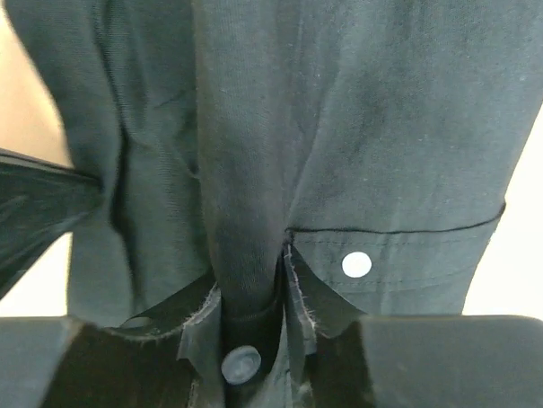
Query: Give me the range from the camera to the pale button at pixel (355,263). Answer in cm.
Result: 19
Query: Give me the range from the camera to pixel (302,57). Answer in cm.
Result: 14
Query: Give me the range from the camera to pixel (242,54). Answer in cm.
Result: 10
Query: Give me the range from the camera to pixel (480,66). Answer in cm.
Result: 16
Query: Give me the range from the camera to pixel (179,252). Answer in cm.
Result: 16
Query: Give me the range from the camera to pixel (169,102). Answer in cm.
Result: 14
